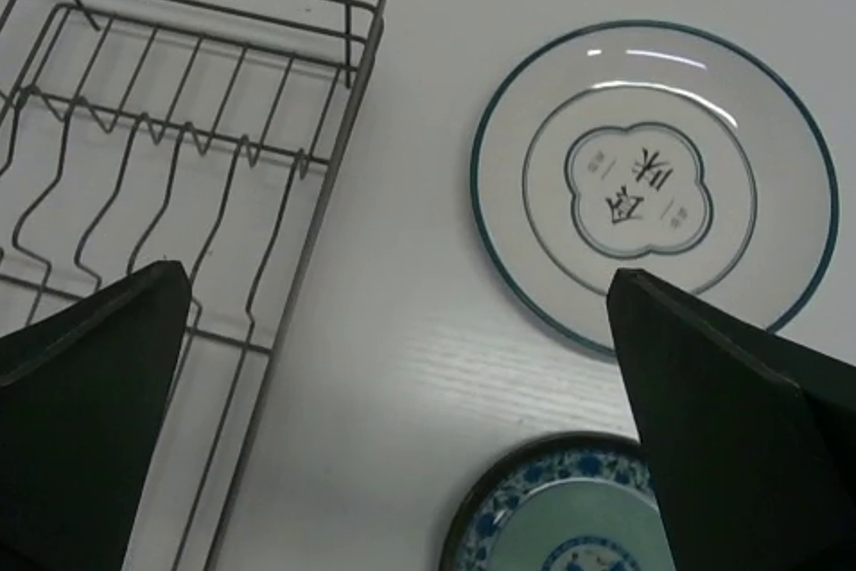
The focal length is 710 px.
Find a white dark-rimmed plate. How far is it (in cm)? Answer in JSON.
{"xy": [641, 144], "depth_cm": 41.7}
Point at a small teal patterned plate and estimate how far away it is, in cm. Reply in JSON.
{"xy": [559, 527], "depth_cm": 35.1}
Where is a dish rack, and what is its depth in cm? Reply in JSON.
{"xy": [83, 87], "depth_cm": 45.0}
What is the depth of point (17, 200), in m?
0.427
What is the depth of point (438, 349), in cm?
38.5
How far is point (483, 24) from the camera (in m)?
0.448
